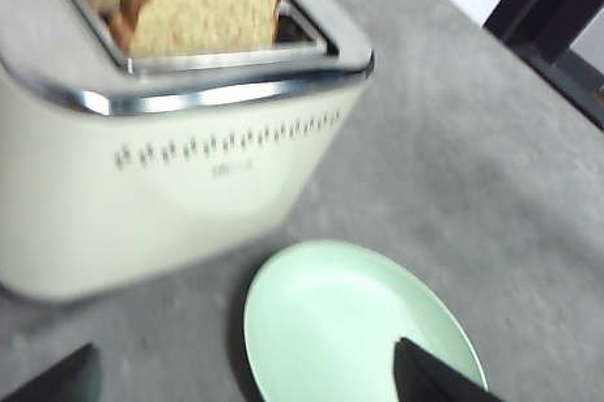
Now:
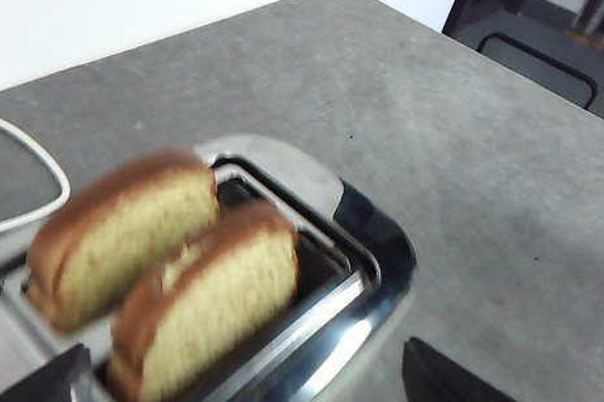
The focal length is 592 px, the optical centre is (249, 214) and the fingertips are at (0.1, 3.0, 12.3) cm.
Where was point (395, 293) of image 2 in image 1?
[349, 73]
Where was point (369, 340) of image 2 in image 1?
[318, 92]
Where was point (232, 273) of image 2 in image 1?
out of view
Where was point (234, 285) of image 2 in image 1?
out of view
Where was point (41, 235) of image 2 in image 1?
out of view
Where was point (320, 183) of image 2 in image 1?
out of view
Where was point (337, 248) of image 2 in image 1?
[313, 35]
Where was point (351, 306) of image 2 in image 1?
[311, 59]
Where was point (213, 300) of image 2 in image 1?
out of view
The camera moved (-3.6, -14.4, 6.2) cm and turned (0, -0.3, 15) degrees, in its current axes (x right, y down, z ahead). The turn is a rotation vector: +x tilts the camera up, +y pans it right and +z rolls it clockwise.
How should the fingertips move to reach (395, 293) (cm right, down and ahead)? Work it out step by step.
In image 1: (349, 73)
Lens distortion: small
With the camera's turn undone = (349, 73) rotated by (0, 0.3, -15) degrees = (312, 51)
Disparity in y = 51 - 293 = -242 px
Pixels from centre = 51 - 214 = -163 px
Depth = (focal length · move down - pixels from centre · move ahead) / disparity = (592 · (-14.4) - (-163) · 6.2) / (-242) = (-8524.8 - (-1010.6)) / (-242) = -7514.2 / (-242) = 31.1 cm
Right of the camera = (x - centre x) · depth / focal length = (395 - 249) · 31.1 / 592 = 7.7 cm
Down from the camera = (y - centre y) · depth / focal length = (293 - 214) · 31.1 / 592 = 4.2 cm
Offset = (right, down, depth) - fingertips = (7.7, 4.2, 31.1) - (0.1, 3.0, 12.3) = (7.6, 1.2, 18.8) cm
Is that point where the fingertips would close? no
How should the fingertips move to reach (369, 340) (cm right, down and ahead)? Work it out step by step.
In image 1: (318, 92)
Lens distortion: small
With the camera's turn undone = (318, 92) rotated by (0, 0.3, -15) degrees = (287, 78)
Disparity in y = 78 - 340 = -262 px
Pixels from centre = 78 - 214 = -136 px
Depth = (focal length · move down - pixels from centre · move ahead) / disparity = (592 · (-14.4) - (-136) · 6.2) / (-262) = (-8524.8 - (-843.2)) / (-262) = -7681.6 / (-262) = 29.3 cm
Right of the camera = (x - centre x) · depth / focal length = (369 - 249) · 29.3 / 592 = 5.9 cm
Down from the camera = (y - centre y) · depth / focal length = (340 - 214) · 29.3 / 592 = 6.2 cm
Offset = (right, down, depth) - fingertips = (5.9, 6.2, 29.3) - (0.1, 3.0, 12.3) = (5.8, 3.2, 17.0) cm
Is that point where the fingertips would close? no
